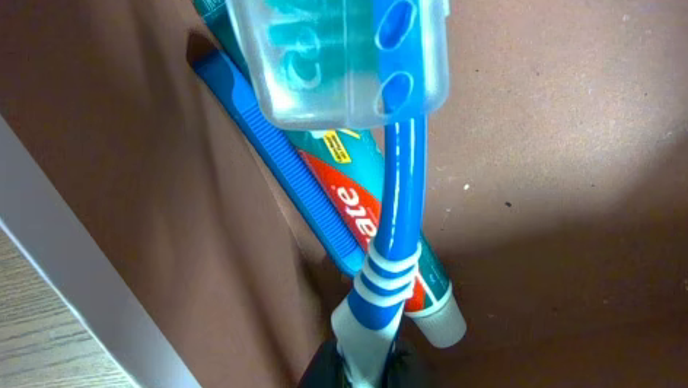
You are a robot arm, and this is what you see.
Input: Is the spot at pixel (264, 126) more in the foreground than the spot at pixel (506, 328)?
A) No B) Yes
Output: B)
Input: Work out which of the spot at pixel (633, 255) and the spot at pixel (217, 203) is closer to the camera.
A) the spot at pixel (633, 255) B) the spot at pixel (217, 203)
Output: B)
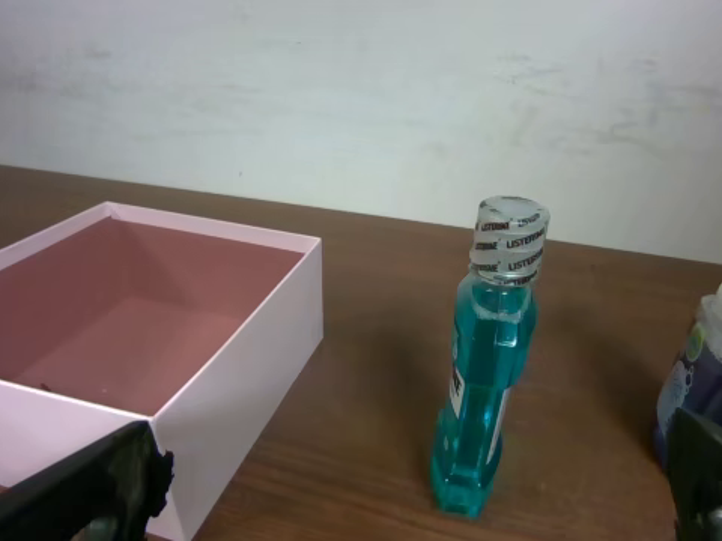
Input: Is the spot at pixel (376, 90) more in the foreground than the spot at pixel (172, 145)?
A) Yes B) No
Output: A)
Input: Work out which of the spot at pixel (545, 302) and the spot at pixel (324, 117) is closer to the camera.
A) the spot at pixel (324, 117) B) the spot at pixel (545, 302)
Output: B)
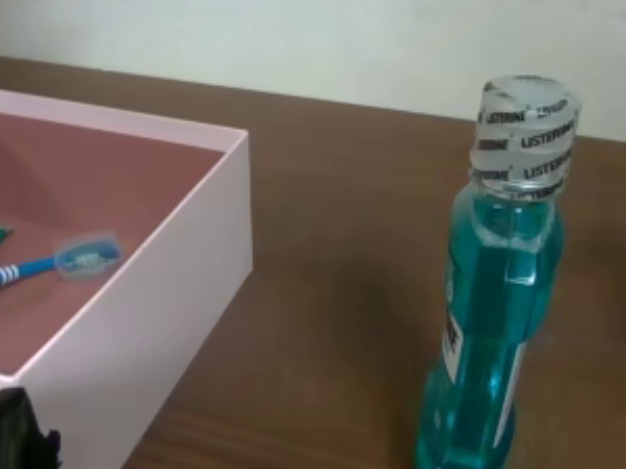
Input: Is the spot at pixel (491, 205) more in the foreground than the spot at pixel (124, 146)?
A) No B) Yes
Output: B)
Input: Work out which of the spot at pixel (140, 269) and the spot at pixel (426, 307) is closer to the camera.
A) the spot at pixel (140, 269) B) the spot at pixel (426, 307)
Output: A)
